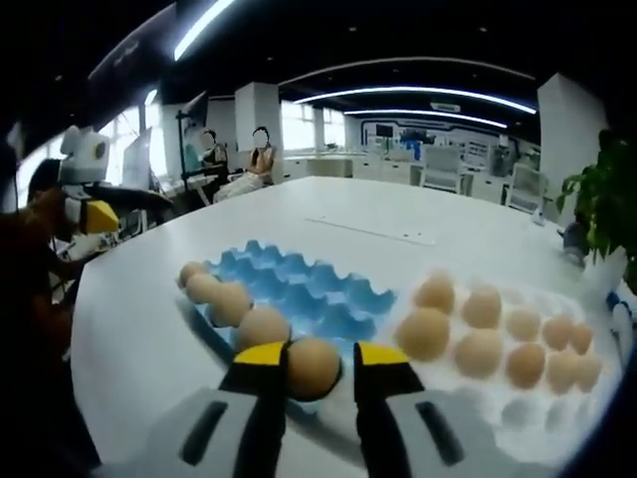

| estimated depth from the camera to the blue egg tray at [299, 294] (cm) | 20.8 |
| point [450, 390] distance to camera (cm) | 9.7 |
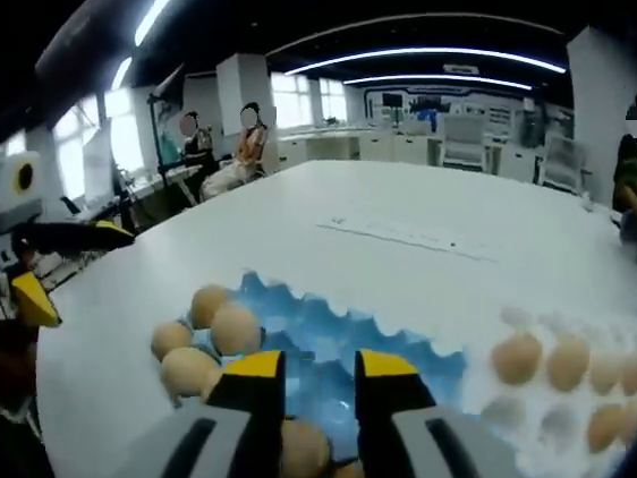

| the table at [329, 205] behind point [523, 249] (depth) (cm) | 24.4 |
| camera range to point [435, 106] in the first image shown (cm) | 426.9 |
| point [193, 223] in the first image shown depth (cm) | 53.6 |
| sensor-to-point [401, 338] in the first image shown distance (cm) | 14.1 |
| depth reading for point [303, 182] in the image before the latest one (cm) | 101.0 |
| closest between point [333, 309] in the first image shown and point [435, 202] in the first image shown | point [333, 309] in the first image shown |
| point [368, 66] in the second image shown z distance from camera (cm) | 521.3 |
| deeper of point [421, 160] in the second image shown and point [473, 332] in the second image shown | point [421, 160] in the second image shown |
